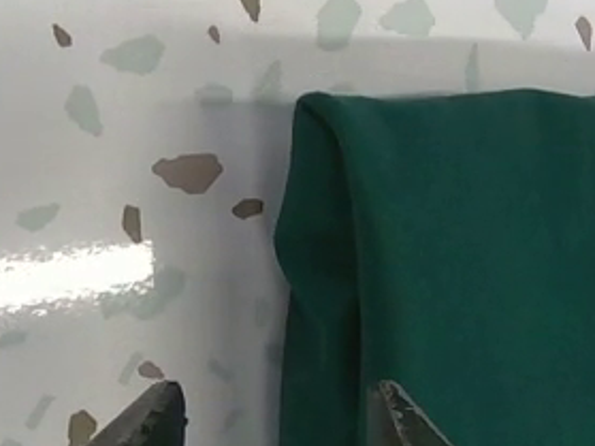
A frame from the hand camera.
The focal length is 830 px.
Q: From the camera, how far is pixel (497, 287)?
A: I'd say 8.9 in.
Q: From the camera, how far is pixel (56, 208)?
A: I'd say 8.6 in.
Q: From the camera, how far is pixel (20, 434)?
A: I'd say 8.9 in.
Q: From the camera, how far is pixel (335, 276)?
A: I'd say 9.0 in.
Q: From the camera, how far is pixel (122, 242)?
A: I'd say 9.1 in.
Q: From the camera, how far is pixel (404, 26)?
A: I'd say 10.4 in.
